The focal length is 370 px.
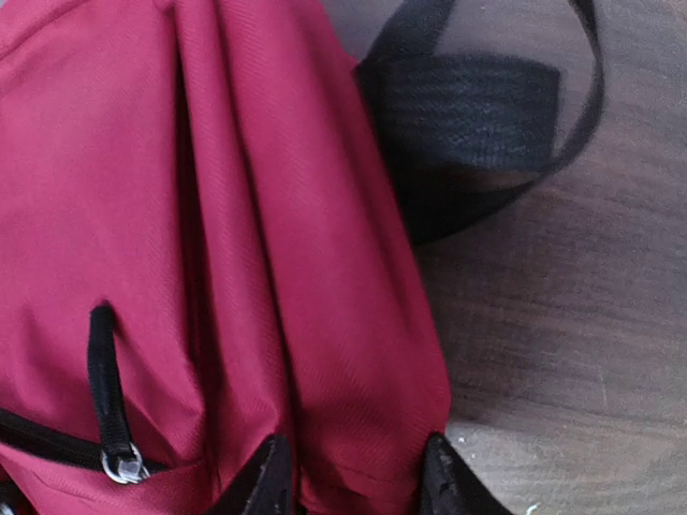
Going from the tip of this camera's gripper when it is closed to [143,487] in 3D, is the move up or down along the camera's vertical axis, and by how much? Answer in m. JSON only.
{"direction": "down", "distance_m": 0.032}

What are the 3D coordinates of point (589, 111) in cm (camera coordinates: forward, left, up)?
(10.7, -8.9, 5.3)

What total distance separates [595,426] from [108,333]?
20.0cm

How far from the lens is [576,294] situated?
0.109 m

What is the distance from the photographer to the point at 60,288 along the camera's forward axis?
0.490ft

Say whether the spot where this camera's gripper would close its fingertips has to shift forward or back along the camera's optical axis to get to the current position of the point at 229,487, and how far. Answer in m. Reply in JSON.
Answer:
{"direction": "back", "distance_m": 0.029}

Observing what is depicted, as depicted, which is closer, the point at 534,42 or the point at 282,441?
the point at 282,441

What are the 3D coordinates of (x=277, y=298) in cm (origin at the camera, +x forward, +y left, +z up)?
(10.5, 2.1, -1.3)

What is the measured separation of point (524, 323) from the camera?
113 millimetres

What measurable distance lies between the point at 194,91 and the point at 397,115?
0.239 feet

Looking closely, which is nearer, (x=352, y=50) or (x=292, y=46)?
(x=292, y=46)

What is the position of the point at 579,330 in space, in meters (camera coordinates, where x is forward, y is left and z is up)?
(0.108, -0.081, -0.027)

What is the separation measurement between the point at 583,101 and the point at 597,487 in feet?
0.503

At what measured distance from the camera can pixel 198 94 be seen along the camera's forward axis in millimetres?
111

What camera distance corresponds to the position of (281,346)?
103 millimetres

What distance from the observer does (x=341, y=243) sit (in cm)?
9.9

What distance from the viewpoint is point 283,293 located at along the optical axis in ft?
0.343

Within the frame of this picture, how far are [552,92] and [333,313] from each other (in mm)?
109

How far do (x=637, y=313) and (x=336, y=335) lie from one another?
0.357 ft

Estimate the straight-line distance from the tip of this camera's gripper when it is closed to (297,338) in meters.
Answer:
0.036

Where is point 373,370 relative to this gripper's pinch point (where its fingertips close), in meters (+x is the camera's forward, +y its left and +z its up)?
(0.000, -0.005, 0.024)

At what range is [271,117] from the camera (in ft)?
0.344

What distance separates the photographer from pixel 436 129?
0.118 metres

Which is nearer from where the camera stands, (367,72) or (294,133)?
(294,133)

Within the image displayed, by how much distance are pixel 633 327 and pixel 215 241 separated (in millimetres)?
150
